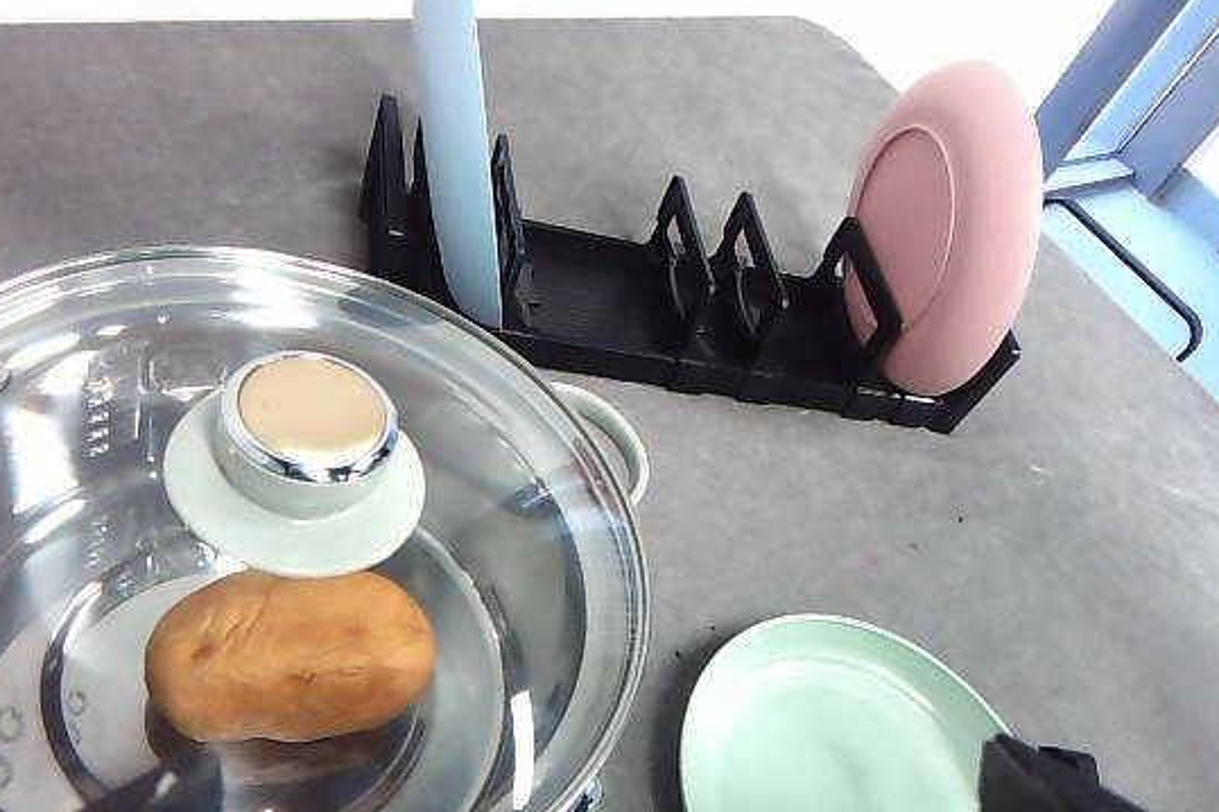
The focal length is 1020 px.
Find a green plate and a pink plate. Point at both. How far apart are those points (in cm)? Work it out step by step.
Green plate: pixel (831, 738), depth ≈ 51.6 cm
Pink plate: pixel (946, 184), depth ≈ 58.5 cm
Difference across the image ≈ 31.0 cm
Depth difference = 58.5 - 51.6 = 6.9 cm
Distance = √(difference across the image² + depth difference²) = √(31.0² + 6.9²) = 31.8 cm
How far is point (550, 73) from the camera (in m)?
0.818
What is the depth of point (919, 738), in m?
0.536
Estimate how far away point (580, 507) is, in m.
0.380
